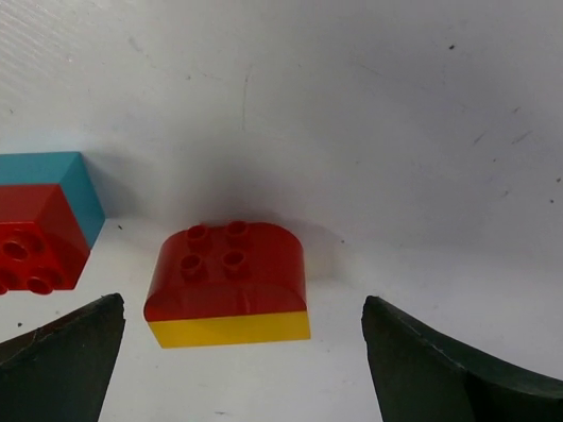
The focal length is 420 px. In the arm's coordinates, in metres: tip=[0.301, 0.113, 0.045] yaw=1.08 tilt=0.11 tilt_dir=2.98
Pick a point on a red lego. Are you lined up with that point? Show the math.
Red lego: at (17, 234)
Going straight down, the gripper lands at: (241, 295)
Error right in the image ~ -0.065 m
Error up in the image ~ 0.037 m
Image right, in the arm's axes = (cos(yaw), sin(yaw)) = (cos(1.08), sin(1.08)) = (0.471, 0.882)
Image up, in the arm's axes = (-sin(yaw), cos(yaw)) = (-0.882, 0.471)
Move = error right * image right + error up * image up = -0.065 * (0.471, 0.882) + 0.037 * (-0.882, 0.471) = (-0.063, -0.040) m
Goal = tip + move = (0.301, 0.113) + (-0.063, -0.040) = (0.238, 0.073) m
Distance to move = sqrt((-0.063)**2 + (-0.040)**2) = 0.075 m
Lined up (within 0.02 m)? 0.075 >= 0.02, so no
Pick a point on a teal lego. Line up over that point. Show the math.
Teal lego: at (64, 169)
Going straight down, the gripper lands at: (241, 295)
Error right in the image ~ -0.060 m
Error up in the image ~ 0.042 m
Image right, in the arm's axes = (cos(yaw), sin(yaw)) = (cos(1.08), sin(1.08)) = (0.471, 0.882)
Image up, in the arm's axes = (-sin(yaw), cos(yaw)) = (-0.882, 0.471)
Move = error right * image right + error up * image up = -0.060 * (0.471, 0.882) + 0.042 * (-0.882, 0.471) = (-0.065, -0.033) m
Goal = tip + move = (0.301, 0.113) + (-0.065, -0.033) = (0.236, 0.080) m
Distance to move = sqrt((-0.065)**2 + (-0.033)**2) = 0.073 m
Already lined up (within 0.02 m)? 0.073 >= 0.02, so no
